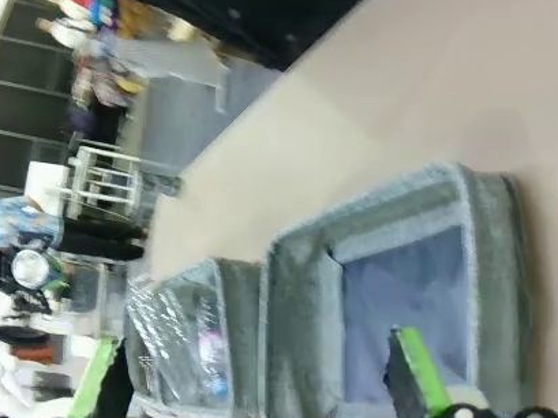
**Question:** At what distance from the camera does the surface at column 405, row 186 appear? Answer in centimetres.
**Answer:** 39.3 centimetres

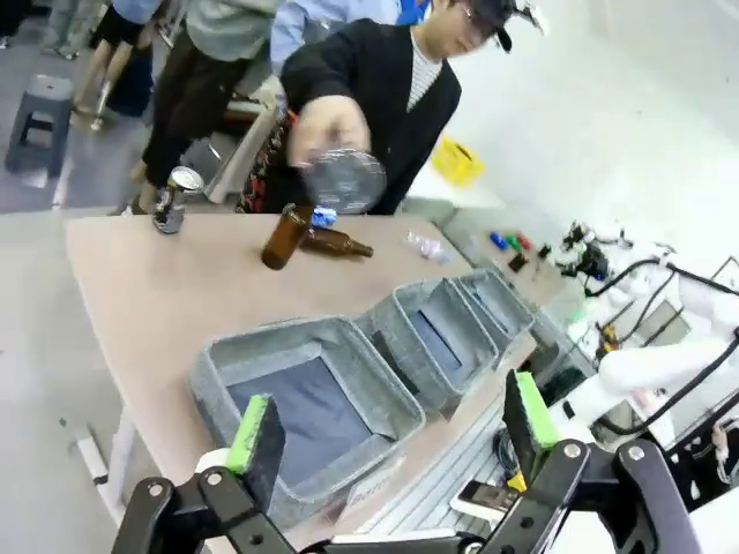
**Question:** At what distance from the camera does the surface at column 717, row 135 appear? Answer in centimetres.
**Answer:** 239.8 centimetres

